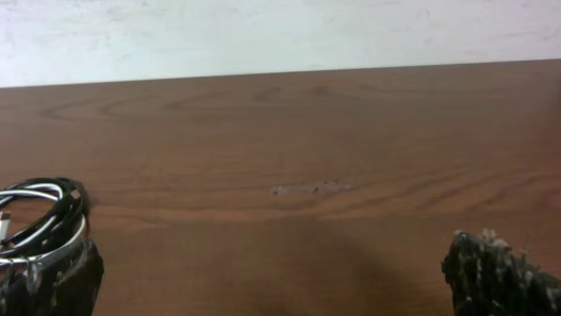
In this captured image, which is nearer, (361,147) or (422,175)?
(422,175)

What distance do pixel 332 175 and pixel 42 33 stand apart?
0.53m

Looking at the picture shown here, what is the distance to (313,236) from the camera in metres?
0.31

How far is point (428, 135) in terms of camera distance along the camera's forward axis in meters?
0.44

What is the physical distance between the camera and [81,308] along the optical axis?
85 millimetres

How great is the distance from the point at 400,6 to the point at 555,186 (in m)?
0.35

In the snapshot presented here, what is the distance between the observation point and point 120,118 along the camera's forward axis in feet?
1.61

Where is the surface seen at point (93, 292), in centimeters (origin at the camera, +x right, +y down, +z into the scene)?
(-5.1, 3.6, 9.2)

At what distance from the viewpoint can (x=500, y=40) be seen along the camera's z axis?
23.61 inches

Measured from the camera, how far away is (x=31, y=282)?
6.8cm

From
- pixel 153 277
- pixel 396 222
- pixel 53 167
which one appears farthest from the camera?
pixel 53 167

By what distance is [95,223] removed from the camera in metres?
0.33

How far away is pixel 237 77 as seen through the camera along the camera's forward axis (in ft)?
1.95

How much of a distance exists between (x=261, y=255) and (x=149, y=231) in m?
0.11

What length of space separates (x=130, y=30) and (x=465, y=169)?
526mm

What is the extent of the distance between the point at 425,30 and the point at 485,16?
0.10 metres

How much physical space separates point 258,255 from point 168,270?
7.5 centimetres

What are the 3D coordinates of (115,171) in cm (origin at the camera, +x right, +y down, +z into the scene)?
(-19.2, 1.6, 39.3)

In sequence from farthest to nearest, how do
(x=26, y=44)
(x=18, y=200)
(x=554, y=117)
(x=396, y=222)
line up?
1. (x=26, y=44)
2. (x=554, y=117)
3. (x=18, y=200)
4. (x=396, y=222)

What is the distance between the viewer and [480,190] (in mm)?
358

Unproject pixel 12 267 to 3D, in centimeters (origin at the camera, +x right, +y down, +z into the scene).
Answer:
(-22.0, 9.0, 27.5)

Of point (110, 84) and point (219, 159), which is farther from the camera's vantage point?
point (110, 84)
